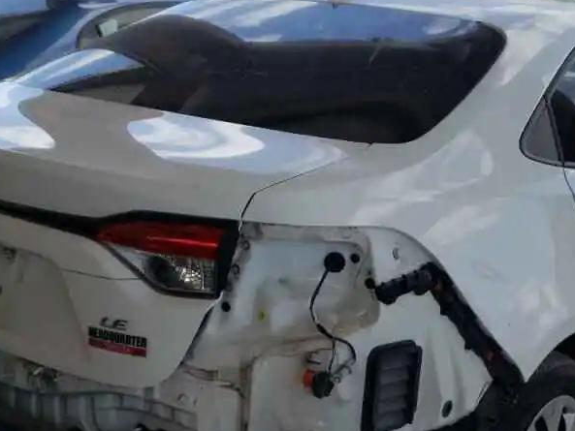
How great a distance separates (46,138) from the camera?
2445 millimetres

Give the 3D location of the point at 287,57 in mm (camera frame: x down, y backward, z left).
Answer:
(-444, -2838, -2)

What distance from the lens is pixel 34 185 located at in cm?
228

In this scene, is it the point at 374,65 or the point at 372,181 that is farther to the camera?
the point at 374,65

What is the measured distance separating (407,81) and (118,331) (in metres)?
1.04

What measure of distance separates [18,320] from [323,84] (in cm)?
100

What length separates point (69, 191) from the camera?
2.22 meters

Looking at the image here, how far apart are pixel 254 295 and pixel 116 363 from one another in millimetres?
336

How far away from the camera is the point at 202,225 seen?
2.09 meters

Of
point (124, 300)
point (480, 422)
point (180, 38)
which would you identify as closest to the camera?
point (124, 300)

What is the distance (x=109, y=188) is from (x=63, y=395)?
0.53m

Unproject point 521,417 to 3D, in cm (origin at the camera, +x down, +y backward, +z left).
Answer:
(54, -258, -63)

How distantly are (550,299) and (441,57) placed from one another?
73 centimetres

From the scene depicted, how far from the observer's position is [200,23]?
322 cm

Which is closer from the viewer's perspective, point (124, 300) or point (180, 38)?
point (124, 300)

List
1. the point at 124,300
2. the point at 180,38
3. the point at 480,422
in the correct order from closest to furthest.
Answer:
the point at 124,300 < the point at 480,422 < the point at 180,38

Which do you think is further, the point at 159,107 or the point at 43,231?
the point at 159,107

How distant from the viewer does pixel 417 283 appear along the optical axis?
2224mm

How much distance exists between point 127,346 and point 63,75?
4.03 feet

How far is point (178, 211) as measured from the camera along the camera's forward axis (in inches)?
82.6

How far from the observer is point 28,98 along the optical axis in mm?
2867

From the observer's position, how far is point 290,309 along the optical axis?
215 cm

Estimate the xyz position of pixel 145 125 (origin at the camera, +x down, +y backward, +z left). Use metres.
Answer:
(-0.22, -2.54, 0.36)
